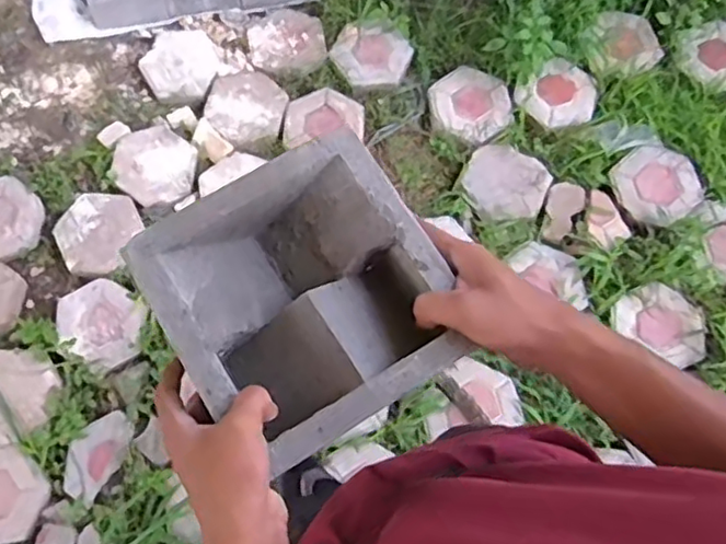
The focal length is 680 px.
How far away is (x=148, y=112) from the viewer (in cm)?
170.9

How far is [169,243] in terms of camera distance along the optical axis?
488mm

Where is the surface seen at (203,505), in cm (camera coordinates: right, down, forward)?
(-10.1, 14.5, 42.0)

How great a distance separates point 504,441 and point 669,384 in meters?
0.152

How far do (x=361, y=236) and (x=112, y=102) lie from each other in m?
1.446

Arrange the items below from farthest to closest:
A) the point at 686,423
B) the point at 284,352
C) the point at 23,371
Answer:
1. the point at 23,371
2. the point at 284,352
3. the point at 686,423

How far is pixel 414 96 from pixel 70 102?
0.905 metres

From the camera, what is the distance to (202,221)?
0.487 meters

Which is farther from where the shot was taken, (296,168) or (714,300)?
(714,300)

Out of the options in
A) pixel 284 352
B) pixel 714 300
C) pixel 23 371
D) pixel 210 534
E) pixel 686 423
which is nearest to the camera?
pixel 210 534

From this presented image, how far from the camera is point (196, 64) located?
5.658 feet

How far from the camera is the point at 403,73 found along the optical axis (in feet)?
5.790

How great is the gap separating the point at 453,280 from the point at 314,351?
114mm

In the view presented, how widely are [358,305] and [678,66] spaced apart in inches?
65.53

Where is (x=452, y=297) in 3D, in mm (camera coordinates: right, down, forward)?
(61, 17, 484)

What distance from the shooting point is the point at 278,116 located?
170.1 centimetres

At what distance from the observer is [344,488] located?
0.577 meters

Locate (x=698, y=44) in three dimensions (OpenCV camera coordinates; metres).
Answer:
(0.861, -0.593, 1.831)

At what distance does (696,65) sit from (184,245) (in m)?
1.752

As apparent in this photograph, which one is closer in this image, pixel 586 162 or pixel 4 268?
pixel 4 268

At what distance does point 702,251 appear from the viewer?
5.497 ft

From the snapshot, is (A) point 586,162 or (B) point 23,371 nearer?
(B) point 23,371

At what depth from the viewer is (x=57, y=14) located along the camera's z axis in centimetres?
176.6
